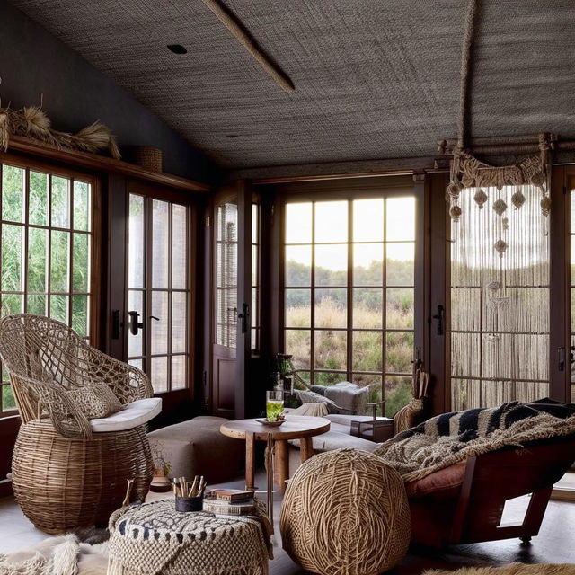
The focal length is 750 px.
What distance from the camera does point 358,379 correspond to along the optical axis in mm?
5969

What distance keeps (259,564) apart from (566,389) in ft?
9.65

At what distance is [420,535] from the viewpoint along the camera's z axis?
341cm

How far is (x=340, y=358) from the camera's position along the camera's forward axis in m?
6.03

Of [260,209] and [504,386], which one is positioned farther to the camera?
[260,209]

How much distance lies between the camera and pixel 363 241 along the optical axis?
19.6 ft

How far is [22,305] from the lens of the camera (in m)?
4.41

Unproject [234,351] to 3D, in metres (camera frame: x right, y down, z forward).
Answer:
(-0.41, 0.49, 5.74)

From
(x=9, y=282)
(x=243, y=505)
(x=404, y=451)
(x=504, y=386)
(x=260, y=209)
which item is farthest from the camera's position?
(x=260, y=209)

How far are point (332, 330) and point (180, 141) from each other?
1.88m

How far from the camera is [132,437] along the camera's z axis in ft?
12.9

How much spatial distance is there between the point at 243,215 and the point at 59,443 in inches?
96.0

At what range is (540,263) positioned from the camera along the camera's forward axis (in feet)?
16.5

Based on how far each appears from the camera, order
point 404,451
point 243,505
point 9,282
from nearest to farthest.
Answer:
point 243,505
point 404,451
point 9,282

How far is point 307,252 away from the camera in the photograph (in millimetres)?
6078

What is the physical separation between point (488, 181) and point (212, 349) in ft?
7.96

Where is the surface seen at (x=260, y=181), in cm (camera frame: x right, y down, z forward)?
(-21, -81, 579)

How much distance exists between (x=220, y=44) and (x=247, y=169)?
64.2 inches

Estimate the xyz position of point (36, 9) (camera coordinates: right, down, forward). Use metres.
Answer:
(-1.43, -1.59, 4.29)

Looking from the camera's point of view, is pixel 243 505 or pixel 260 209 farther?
pixel 260 209

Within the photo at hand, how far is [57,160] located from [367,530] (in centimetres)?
294

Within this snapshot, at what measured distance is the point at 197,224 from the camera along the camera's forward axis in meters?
5.95

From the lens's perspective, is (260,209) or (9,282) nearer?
(9,282)
